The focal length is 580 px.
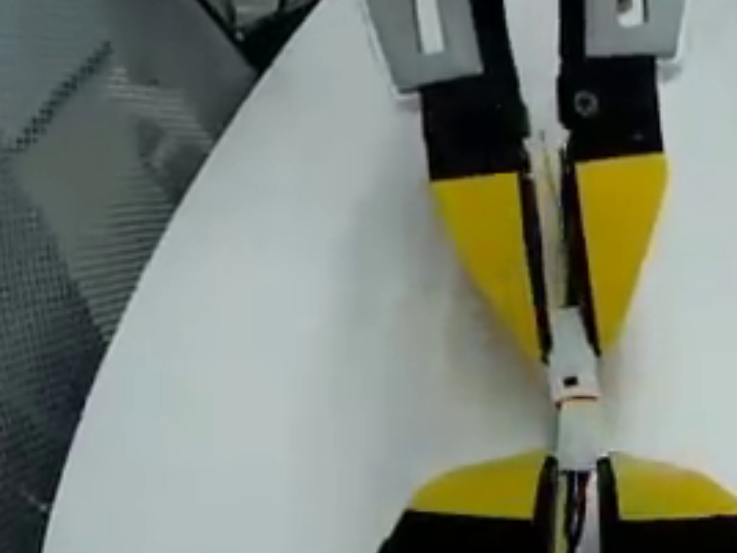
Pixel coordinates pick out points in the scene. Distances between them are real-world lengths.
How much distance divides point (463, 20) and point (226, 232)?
14.8cm

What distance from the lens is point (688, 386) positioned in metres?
0.154

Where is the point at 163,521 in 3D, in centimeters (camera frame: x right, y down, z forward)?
(-7.0, 7.7, 16.7)

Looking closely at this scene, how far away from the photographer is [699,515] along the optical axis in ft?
0.242

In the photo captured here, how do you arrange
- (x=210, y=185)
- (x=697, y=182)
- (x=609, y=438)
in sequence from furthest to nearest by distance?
(x=210, y=185) → (x=697, y=182) → (x=609, y=438)

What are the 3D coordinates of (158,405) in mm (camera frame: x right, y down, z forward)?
(-77, 46, 194)

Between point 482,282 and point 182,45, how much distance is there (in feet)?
0.820

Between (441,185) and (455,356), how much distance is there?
71mm

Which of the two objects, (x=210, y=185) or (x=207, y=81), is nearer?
(x=210, y=185)

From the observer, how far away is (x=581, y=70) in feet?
0.373

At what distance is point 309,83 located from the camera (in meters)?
0.300

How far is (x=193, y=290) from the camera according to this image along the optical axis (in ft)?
0.733

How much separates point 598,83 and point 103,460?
19.5 centimetres

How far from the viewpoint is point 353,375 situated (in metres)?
0.185

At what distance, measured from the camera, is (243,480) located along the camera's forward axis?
0.560 feet

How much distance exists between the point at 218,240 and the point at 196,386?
6.6 cm

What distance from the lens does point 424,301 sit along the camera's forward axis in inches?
7.77

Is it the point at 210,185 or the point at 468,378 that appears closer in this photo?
the point at 468,378

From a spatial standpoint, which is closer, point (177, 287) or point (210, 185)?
point (177, 287)

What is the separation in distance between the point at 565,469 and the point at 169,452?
0.127 metres

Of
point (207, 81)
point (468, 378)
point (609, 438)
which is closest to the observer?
point (609, 438)

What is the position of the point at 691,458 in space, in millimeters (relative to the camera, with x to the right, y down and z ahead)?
(86, 54, 140)

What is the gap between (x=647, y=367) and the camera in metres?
0.162
